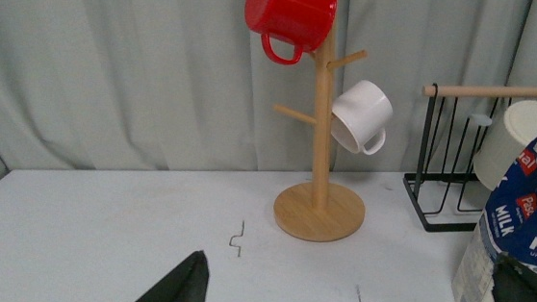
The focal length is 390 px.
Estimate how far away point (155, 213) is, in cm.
53.8
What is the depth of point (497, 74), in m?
0.542
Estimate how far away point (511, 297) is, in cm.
9.1
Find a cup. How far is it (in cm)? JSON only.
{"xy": [290, 7], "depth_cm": 35.7}
